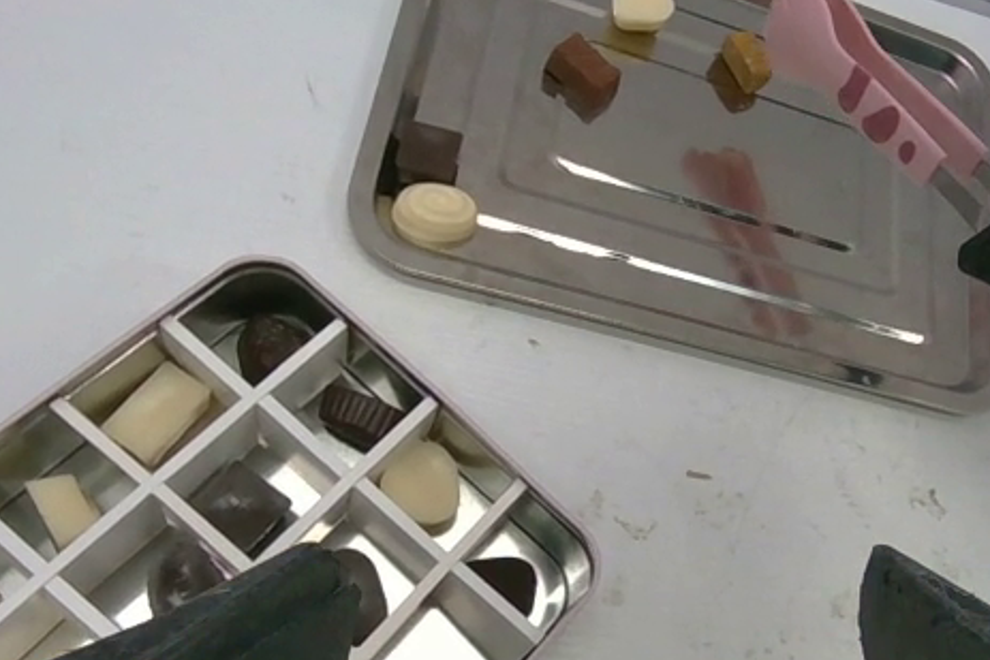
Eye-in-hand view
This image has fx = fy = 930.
(1) Which way, and how far, should the hand shift sideways to be centered on the dark chocolate at (270, 338)? Tell me briefly.
Solution: Probably 13.4cm left.
(2) Sideways, where's the metal tray at (454, 641) compared to the fingertips? Tell me briefly.
Solution: Roughly 6.3cm left.
(3) How far does the arm still need to advance before the fingertips are even with the metal tray at (454, 641)? Tell me briefly.
Solution: Something like 9.0cm.
